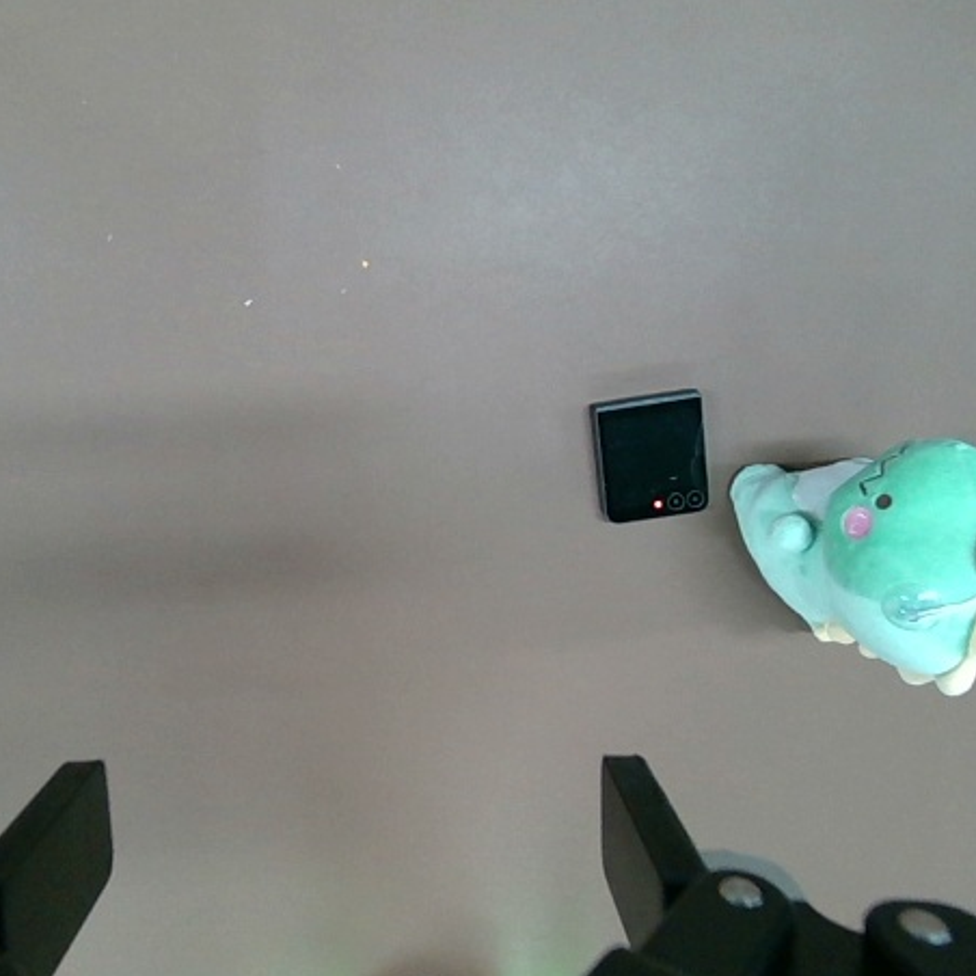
Operator: How far should the end effector advance along its axis to be level with the green plush toy near (907, 553)?
[A] 253 millimeters
[B] 169 millimeters
Robot: A
Operator: The green plush toy near (907, 553) is on the left or the right of the end effector?
[A] left
[B] right
Robot: B
